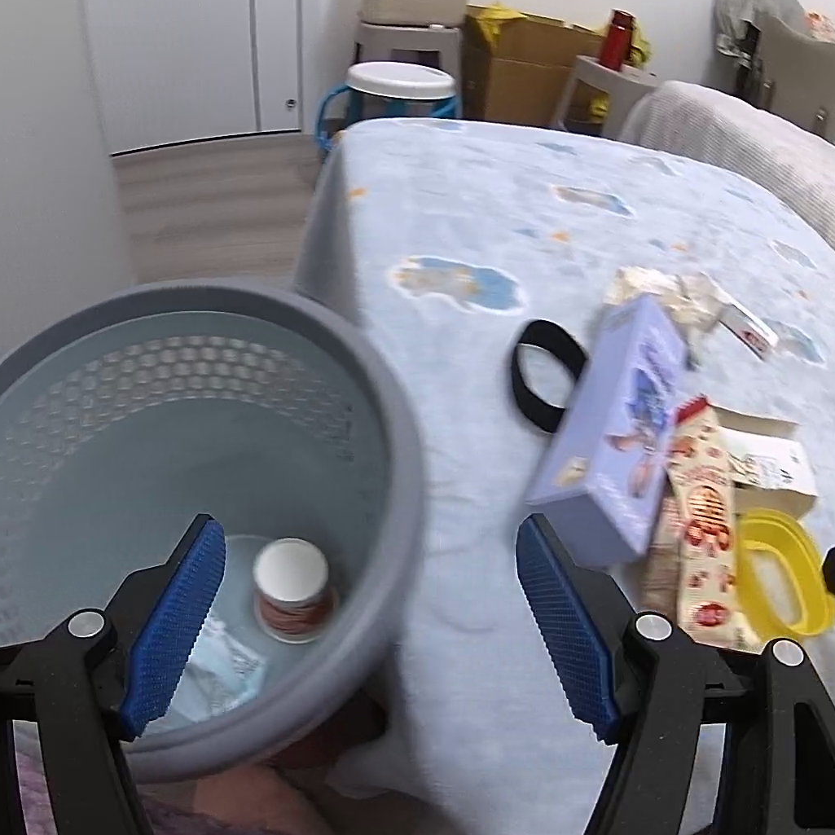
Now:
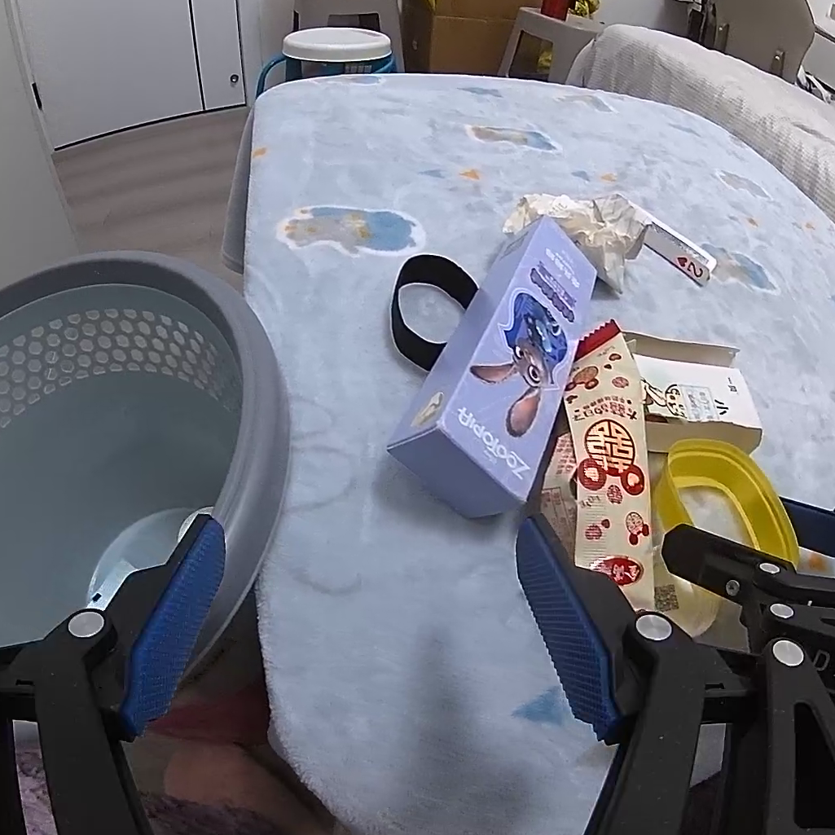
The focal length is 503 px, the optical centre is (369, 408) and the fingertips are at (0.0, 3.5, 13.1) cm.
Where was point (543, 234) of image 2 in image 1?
[647, 311]
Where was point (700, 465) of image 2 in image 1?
[762, 532]
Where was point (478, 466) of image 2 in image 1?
[612, 524]
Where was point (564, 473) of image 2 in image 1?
[673, 531]
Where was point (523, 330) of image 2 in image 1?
[641, 403]
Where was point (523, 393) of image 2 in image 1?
[641, 460]
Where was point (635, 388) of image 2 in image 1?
[723, 458]
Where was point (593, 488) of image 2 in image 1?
[695, 545]
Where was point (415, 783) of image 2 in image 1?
[538, 800]
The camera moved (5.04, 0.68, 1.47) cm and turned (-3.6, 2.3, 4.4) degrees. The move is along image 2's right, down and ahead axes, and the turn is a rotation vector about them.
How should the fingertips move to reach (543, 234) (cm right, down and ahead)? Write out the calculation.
In image 1: (647, 311)
Lens distortion: too large to triangulate
Depth by eye ≈ 22.5 cm
Right of the camera ≈ 8.5 cm
Down from the camera ≈ -8.5 cm
Offset = (right, down, depth) - fingertips = (8.5, -8.5, 22.5) - (0.0, 3.5, 13.1) = (8.5, -12.0, 9.4) cm
Is that point where the fingertips would close? no
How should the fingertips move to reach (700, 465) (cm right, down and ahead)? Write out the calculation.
In image 1: (762, 532)
Lens distortion: too large to triangulate
Depth by eye ≈ 18.4 cm
Right of the camera ≈ 14.4 cm
Down from the camera ≈ 2.5 cm
Offset = (right, down, depth) - fingertips = (14.4, 2.5, 18.4) - (0.0, 3.5, 13.1) = (14.4, -1.0, 5.3) cm
Is that point where the fingertips would close? no
